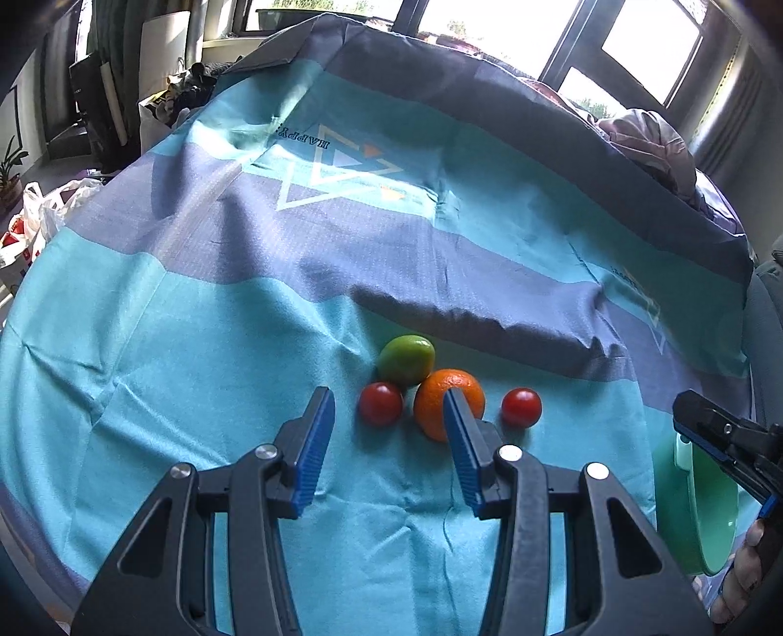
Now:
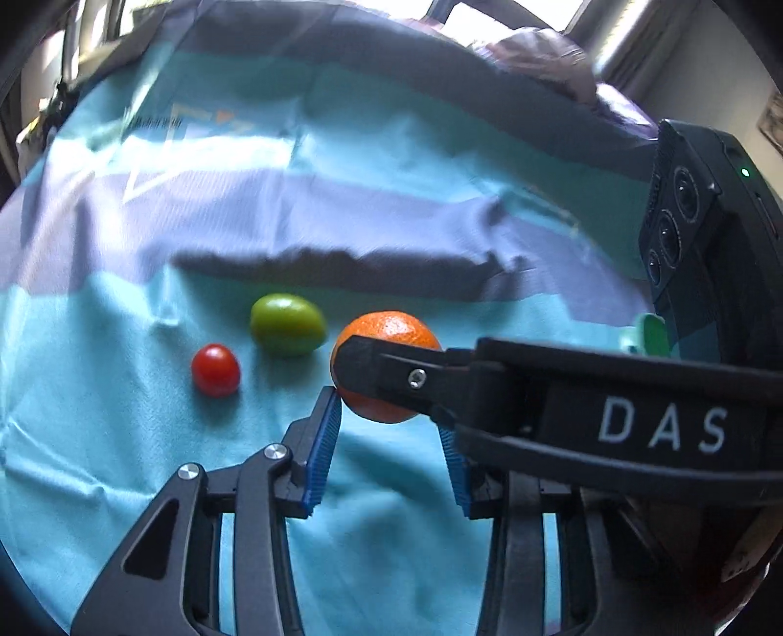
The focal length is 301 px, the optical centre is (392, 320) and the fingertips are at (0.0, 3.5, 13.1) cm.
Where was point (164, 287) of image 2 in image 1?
[343, 313]
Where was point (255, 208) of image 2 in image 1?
[416, 257]
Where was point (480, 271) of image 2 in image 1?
[585, 354]
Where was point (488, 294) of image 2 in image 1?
[587, 374]
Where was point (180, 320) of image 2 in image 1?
[359, 349]
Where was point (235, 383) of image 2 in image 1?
[397, 417]
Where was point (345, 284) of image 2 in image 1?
[488, 348]
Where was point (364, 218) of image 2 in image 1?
[500, 287]
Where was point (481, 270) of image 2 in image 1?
[586, 353]
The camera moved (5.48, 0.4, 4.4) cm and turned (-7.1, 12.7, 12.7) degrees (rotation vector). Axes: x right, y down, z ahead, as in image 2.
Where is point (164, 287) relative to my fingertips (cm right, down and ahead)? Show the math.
Match in image 1: (343, 313)
Lens distortion: too large to triangulate
Depth by eye ≈ 13.2 cm
Right of the camera ≈ -12.8 cm
Down from the camera ≈ -1.8 cm
Offset = (right, down, depth) - fingertips = (-12.8, -1.8, 13.2) - (0.0, 3.5, 13.1) = (-12.8, -5.3, 0.1) cm
Would the fingertips close on that exact spot? no
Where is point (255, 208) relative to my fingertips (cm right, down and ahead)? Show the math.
Match in image 1: (416, 257)
Lens distortion: too large to triangulate
Depth by eye ≈ 20.5 cm
Right of the camera ≈ -10.6 cm
Down from the camera ≈ -8.7 cm
Offset = (right, down, depth) - fingertips = (-10.6, -8.7, 20.5) - (0.0, 3.5, 13.1) = (-10.6, -12.2, 7.4) cm
Would the fingertips close on that exact spot? no
